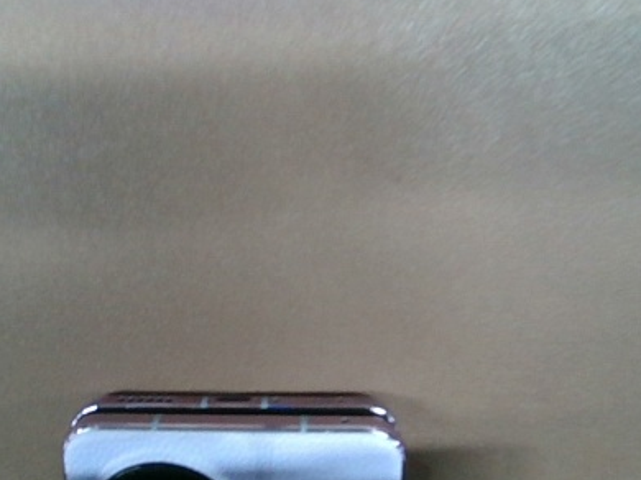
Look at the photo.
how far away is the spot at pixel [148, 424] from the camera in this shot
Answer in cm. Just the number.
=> 13.2
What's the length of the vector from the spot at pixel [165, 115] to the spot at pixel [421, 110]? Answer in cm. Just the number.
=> 5.3
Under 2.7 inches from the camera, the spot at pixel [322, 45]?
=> No
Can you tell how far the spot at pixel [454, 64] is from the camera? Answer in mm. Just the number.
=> 130
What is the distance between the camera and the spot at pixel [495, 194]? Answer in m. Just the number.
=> 0.137
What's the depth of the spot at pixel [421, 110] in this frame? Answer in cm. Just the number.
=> 13.2
